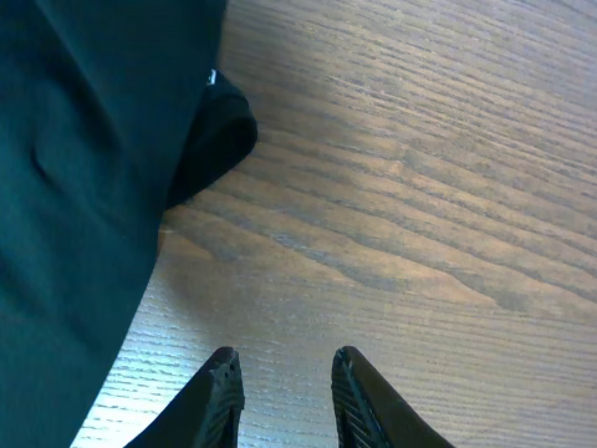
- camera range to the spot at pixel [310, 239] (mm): 208
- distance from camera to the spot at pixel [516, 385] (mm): 230
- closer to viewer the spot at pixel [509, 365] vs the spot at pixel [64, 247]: spot at pixel [64, 247]
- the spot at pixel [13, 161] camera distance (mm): 151
